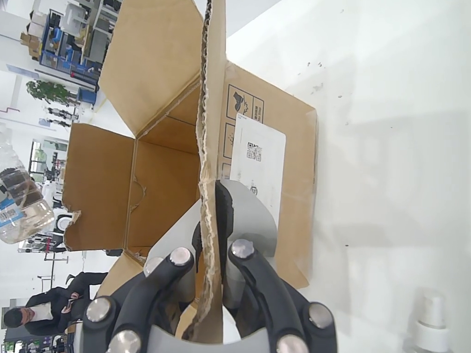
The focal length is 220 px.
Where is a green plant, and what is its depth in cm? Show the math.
Location: (41, 89)
Edges: (27, 88), (75, 97)
Apparent size = sqrt((75 - 27)^2 + (97 - 88)^2) = 49 px
True size ≈ 106.7 cm
Depth = focal length * true size / apparent size = 220 * 106.7 / 49 = 479.1 cm
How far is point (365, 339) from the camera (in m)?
0.229
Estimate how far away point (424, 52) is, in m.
0.206
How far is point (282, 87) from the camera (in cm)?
35.8
